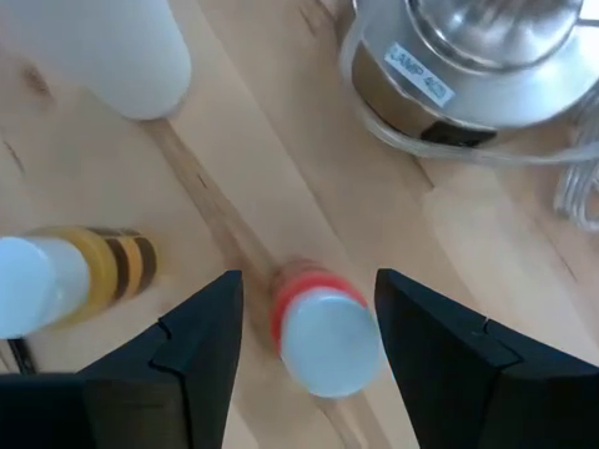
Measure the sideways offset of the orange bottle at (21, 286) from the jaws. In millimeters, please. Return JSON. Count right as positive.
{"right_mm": -78}
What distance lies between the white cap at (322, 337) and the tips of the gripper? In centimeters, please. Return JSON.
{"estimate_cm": 1.2}
